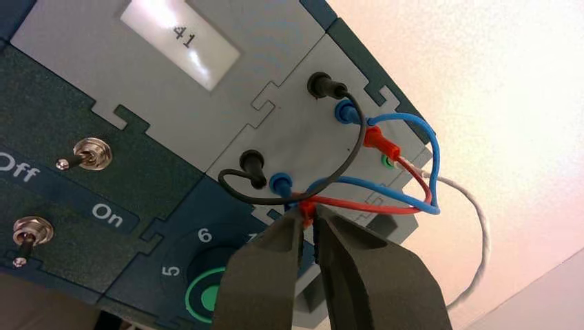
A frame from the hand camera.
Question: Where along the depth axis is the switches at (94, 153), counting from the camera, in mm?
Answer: 143mm

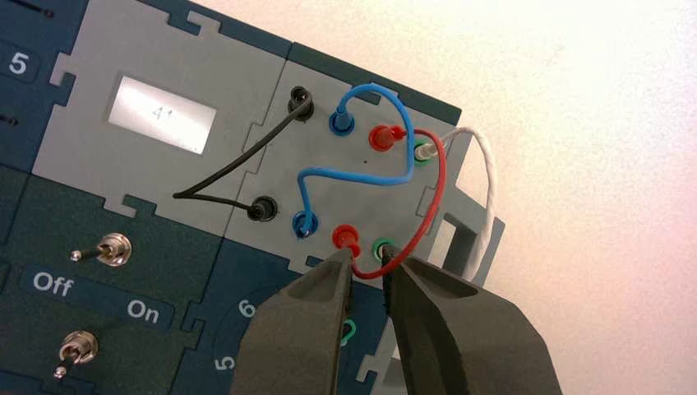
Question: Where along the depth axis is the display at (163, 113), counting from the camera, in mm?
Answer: 184mm

